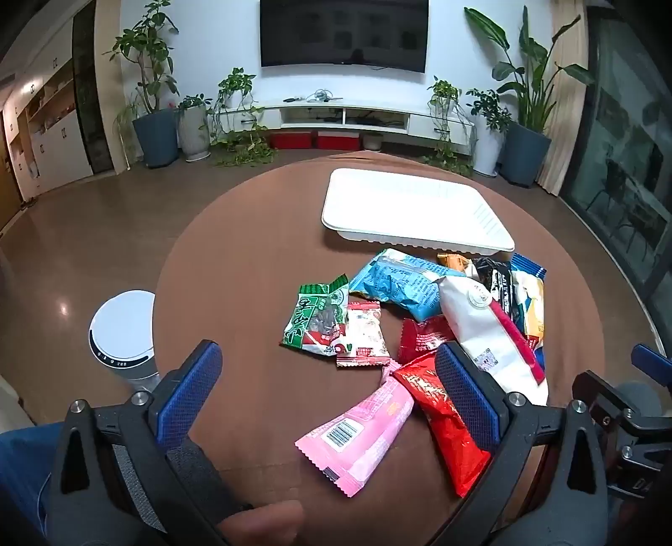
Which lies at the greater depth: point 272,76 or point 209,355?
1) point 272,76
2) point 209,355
1
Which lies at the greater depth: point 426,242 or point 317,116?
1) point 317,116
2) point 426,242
1
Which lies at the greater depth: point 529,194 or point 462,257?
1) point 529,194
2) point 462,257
1
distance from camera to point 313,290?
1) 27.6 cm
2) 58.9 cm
1
